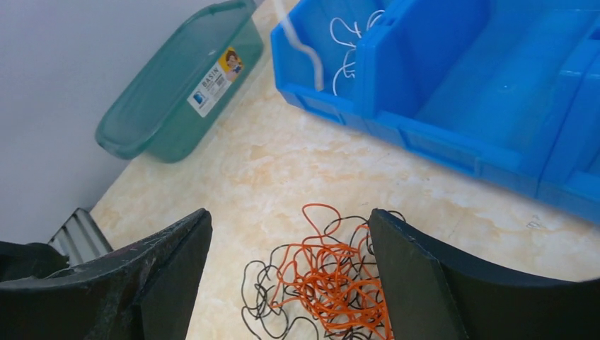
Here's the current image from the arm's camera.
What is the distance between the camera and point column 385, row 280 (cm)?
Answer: 12.6cm.
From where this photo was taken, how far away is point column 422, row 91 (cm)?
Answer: 32.4cm.
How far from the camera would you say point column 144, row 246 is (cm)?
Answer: 9.5cm.
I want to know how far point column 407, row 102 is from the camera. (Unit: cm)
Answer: 31.4cm.
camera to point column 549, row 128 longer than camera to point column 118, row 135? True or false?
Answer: False.
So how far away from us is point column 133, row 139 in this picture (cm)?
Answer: 61.2cm.
